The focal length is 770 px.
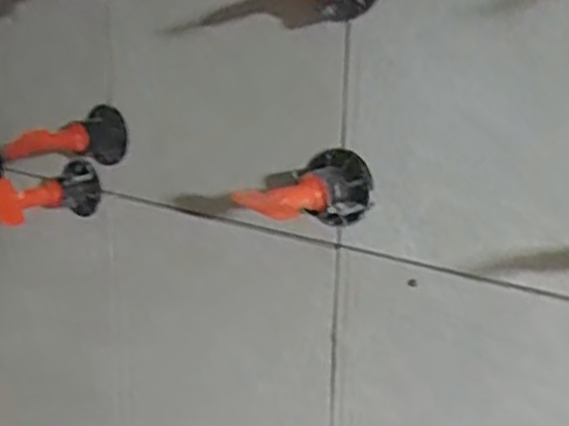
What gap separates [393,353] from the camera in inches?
12.60

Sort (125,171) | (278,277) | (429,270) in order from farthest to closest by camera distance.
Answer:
1. (125,171)
2. (278,277)
3. (429,270)

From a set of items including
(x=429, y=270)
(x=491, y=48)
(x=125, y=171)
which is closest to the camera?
(x=491, y=48)

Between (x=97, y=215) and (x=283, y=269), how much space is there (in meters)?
0.127

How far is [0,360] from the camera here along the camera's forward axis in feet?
1.747

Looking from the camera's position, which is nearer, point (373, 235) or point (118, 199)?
point (373, 235)

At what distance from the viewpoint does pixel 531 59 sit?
267 millimetres

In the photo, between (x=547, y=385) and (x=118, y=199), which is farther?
(x=118, y=199)

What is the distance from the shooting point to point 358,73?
0.317 meters

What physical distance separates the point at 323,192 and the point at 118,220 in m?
0.156

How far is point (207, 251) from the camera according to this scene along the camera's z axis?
384 mm

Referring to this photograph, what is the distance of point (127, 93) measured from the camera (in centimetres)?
39.3

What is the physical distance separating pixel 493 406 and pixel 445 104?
0.114 m

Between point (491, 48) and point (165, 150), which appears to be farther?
point (165, 150)

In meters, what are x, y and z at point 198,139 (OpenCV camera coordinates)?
(-0.043, -0.036, 0.381)

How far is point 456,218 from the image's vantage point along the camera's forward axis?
0.295 m

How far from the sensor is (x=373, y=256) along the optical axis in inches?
12.34

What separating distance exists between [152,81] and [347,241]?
132 millimetres

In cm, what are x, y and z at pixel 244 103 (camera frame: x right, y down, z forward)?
(-1.9, -5.1, 36.2)

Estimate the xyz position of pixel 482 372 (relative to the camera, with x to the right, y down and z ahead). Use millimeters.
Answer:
(74, 60, 295)

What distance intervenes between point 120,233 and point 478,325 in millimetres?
210

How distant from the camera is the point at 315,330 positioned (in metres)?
0.351

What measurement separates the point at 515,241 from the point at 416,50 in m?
0.079
